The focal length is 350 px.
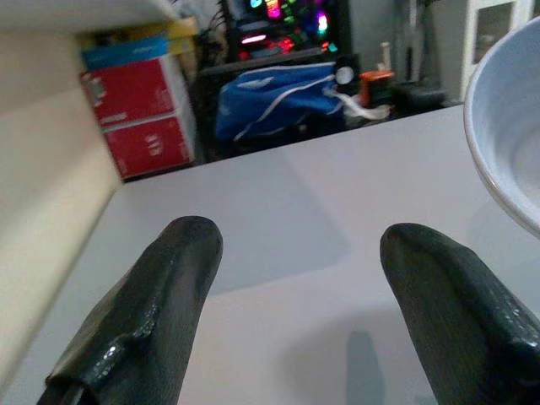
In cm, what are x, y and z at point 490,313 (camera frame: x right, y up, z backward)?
(3.8, -2.0, -6.0)

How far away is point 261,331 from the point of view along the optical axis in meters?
0.284

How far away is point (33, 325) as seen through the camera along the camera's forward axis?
0.343 m

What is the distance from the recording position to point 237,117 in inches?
31.10

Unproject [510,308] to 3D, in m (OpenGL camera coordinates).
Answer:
(0.042, -0.019, -0.060)

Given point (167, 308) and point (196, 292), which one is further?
point (196, 292)

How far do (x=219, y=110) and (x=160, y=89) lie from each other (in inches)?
6.06

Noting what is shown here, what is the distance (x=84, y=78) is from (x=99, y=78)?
0.026 metres

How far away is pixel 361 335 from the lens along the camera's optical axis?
0.864ft

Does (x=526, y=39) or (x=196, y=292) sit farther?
(x=526, y=39)

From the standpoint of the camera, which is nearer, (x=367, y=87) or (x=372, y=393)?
(x=372, y=393)

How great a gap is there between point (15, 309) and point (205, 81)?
796 millimetres

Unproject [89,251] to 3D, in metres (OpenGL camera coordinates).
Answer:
(-0.247, -0.065, -0.456)

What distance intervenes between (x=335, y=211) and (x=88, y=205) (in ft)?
1.279

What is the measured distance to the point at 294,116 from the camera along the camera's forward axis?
784 millimetres

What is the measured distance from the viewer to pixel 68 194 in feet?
1.612

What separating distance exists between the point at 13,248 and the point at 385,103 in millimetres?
783

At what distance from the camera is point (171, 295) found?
0.066m

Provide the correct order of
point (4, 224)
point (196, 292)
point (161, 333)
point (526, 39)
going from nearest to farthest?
point (161, 333)
point (196, 292)
point (526, 39)
point (4, 224)

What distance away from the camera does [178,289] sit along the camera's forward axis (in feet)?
0.230

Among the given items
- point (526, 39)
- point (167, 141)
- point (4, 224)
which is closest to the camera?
point (526, 39)

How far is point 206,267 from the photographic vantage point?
0.307 feet

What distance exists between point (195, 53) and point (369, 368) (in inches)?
40.16
